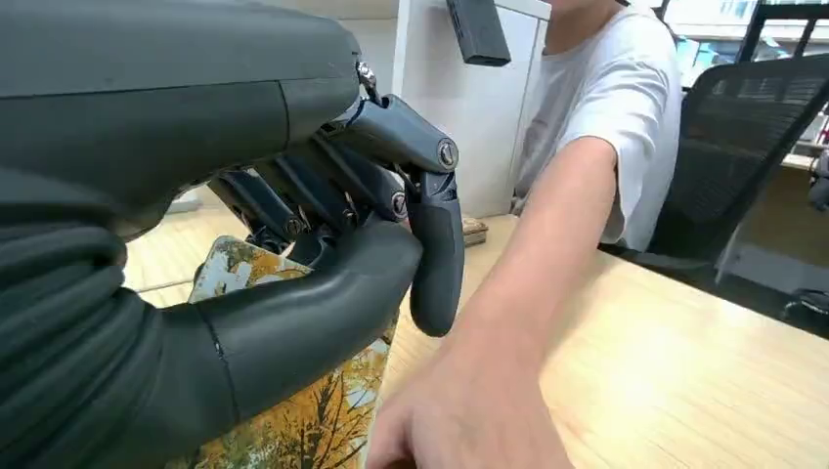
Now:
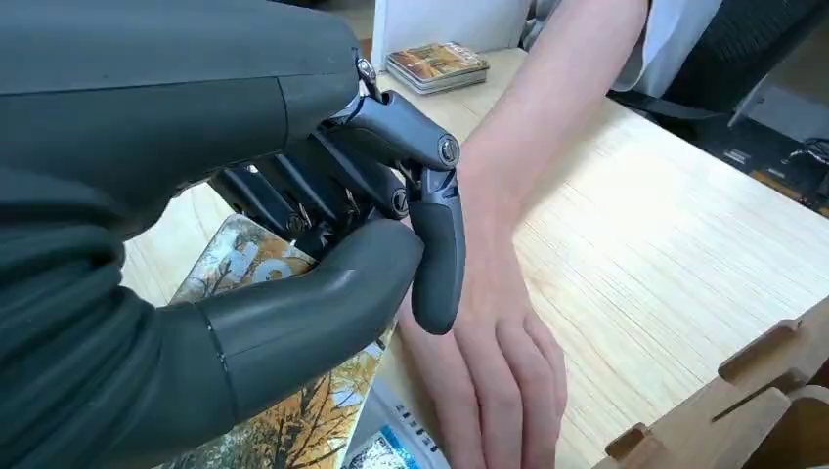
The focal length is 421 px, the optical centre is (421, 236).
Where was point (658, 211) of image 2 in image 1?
[680, 350]
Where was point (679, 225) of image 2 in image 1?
[706, 363]
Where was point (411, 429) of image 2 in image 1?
out of view
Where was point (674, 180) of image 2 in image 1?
[685, 320]
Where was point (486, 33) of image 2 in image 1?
[481, 199]
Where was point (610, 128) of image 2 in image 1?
[609, 276]
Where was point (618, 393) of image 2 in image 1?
out of view
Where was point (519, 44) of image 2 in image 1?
[510, 211]
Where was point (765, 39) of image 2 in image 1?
[724, 200]
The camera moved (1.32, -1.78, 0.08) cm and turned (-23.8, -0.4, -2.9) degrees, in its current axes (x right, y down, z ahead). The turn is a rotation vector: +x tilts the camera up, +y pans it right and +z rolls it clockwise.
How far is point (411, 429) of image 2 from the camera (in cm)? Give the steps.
Same point in image 1: out of view, so can't triangulate
Estimated depth ≈ 14.9 cm
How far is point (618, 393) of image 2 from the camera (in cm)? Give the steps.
Same point in image 1: out of view, so can't triangulate
Estimated depth ≈ 20.0 cm
